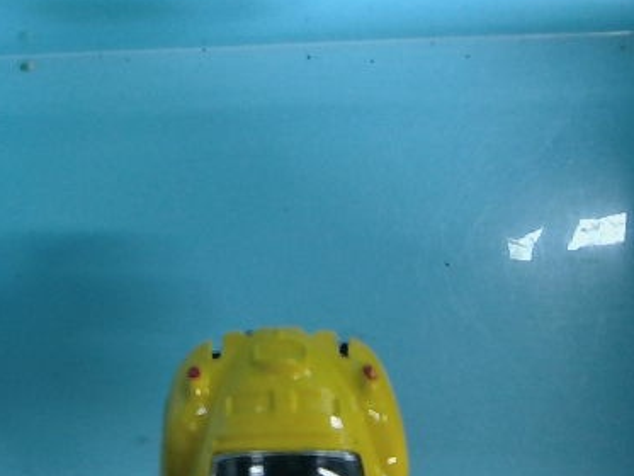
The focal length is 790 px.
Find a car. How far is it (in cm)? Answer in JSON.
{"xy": [286, 453], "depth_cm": 12.5}
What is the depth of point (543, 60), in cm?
23.0
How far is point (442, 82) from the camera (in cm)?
22.9
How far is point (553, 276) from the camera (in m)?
0.233
